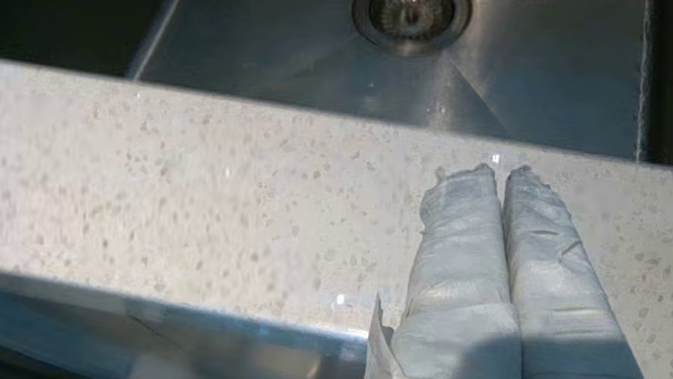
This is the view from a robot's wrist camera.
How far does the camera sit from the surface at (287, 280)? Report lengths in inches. 9.4 in
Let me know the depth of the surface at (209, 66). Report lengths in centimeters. 59.9 cm
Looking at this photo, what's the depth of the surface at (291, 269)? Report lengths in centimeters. 23.9 cm
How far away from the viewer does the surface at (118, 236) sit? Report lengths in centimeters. 26.1 cm
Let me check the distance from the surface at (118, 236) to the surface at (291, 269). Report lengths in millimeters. 75 mm
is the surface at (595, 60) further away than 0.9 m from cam no
